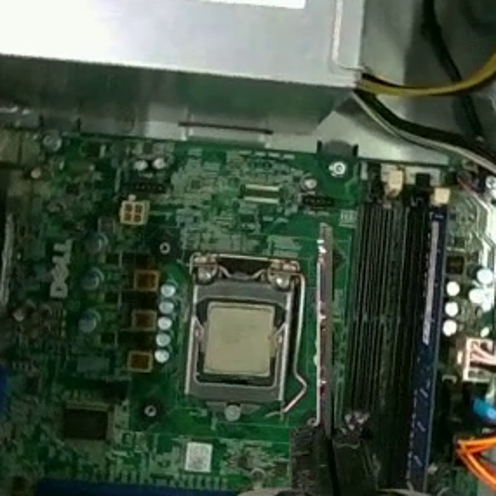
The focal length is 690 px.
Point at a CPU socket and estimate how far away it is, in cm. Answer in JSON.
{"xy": [248, 303], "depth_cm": 31.4}
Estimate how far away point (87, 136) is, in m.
0.317
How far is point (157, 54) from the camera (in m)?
0.177
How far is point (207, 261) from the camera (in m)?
0.313
